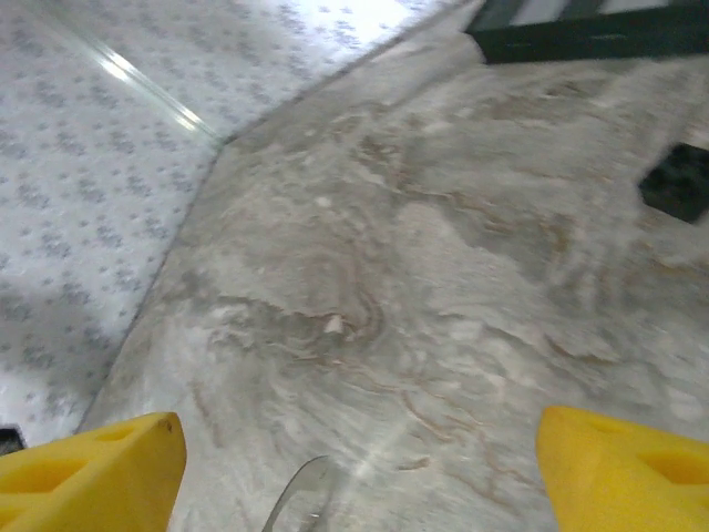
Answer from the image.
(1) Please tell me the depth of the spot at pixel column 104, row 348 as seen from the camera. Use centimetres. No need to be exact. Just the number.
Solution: 77
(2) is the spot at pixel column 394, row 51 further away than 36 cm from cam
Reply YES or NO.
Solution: YES
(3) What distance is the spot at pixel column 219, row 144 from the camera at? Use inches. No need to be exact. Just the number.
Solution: 38
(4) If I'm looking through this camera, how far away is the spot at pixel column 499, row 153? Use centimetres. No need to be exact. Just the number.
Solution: 35
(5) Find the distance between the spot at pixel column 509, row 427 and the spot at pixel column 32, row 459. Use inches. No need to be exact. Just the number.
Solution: 9
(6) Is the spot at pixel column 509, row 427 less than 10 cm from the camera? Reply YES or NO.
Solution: NO
